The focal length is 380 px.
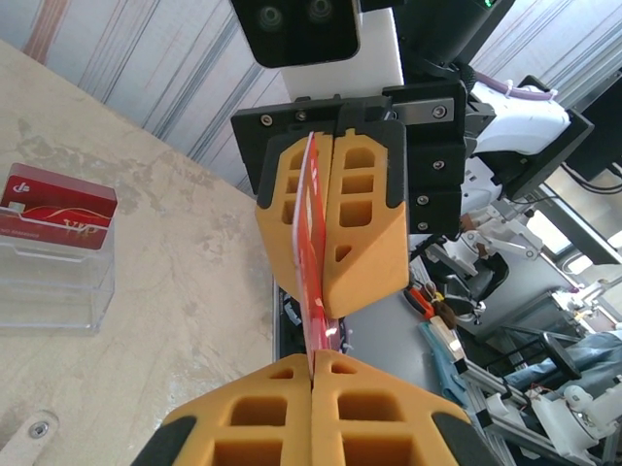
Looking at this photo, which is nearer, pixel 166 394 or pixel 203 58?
pixel 166 394

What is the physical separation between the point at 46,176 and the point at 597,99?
2.538 feet

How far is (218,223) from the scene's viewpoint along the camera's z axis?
1.975 feet

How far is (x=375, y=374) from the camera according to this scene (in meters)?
0.079

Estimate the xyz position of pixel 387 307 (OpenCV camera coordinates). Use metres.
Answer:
(0.174, 0.167, 0.822)

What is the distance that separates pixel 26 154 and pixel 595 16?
890 millimetres

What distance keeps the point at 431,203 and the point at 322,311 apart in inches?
3.65

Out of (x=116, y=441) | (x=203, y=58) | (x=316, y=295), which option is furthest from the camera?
(x=203, y=58)

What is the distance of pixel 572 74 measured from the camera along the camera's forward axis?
69.6 centimetres

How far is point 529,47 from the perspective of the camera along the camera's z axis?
665 mm

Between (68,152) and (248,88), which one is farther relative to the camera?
(248,88)

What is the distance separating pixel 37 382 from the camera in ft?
0.973

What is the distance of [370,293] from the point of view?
0.397 ft

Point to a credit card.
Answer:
[313, 291]

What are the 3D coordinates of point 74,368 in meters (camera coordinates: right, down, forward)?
(-0.199, 0.118, 0.321)

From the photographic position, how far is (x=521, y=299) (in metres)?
2.679

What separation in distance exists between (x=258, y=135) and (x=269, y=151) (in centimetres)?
2.7

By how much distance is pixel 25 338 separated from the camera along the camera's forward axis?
0.310 meters
